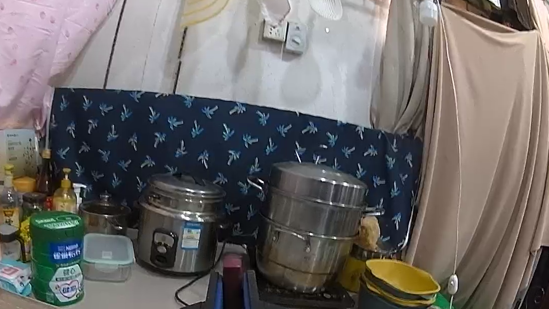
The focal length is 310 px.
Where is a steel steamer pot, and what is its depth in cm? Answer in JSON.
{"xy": [313, 209], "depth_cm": 73.4}
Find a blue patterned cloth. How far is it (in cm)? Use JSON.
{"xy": [114, 138], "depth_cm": 104.8}
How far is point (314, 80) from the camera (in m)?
1.148
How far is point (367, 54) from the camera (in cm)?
113.9
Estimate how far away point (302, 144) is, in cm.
107.0
